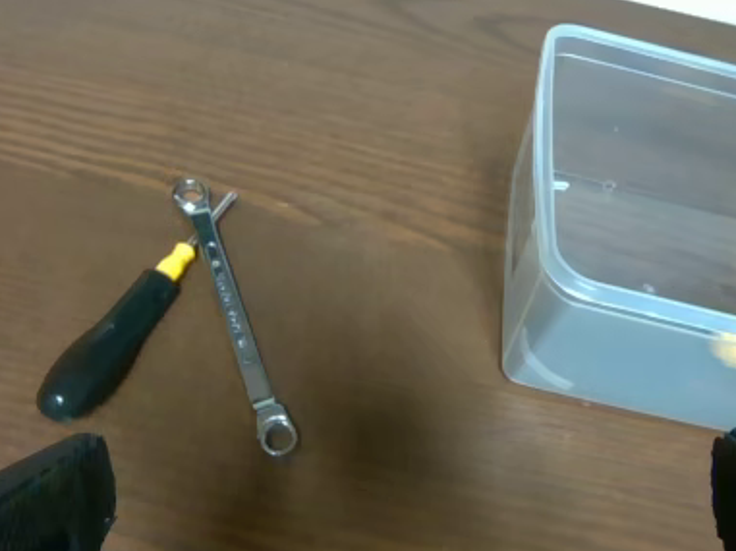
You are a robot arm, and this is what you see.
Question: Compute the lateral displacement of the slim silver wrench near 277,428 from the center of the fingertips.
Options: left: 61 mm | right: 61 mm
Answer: left: 61 mm

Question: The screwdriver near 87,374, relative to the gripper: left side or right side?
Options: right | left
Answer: left

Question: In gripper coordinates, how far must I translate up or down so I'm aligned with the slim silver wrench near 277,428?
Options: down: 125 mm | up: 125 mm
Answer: down: 125 mm

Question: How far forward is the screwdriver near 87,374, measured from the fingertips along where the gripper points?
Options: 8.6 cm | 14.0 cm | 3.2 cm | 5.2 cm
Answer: 14.0 cm

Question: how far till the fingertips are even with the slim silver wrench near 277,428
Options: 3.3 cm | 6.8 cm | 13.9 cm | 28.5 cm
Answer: 13.9 cm

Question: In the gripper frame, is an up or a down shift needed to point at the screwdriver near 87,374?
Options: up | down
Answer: down

